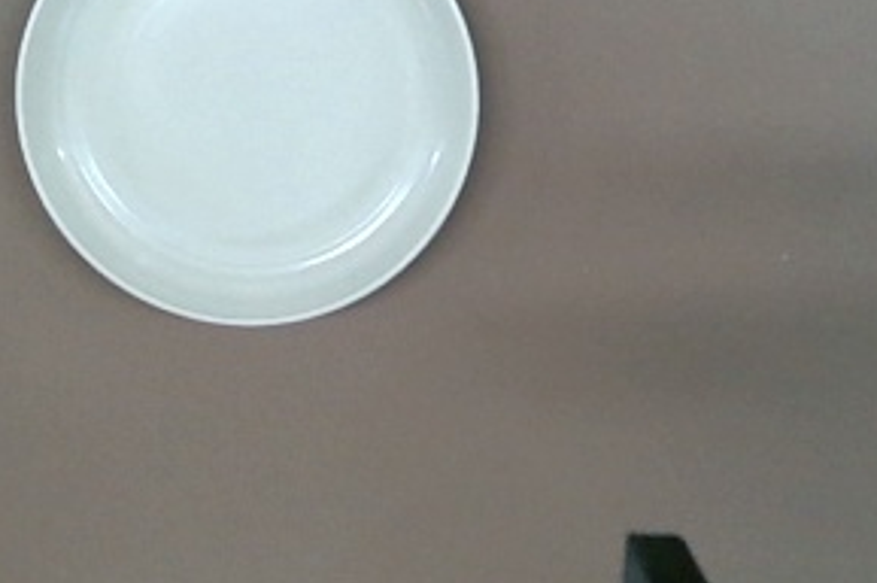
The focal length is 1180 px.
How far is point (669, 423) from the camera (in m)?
0.561
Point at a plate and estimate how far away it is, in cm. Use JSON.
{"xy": [247, 80], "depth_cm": 52.2}
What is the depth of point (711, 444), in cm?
56.3
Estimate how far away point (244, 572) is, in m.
0.574
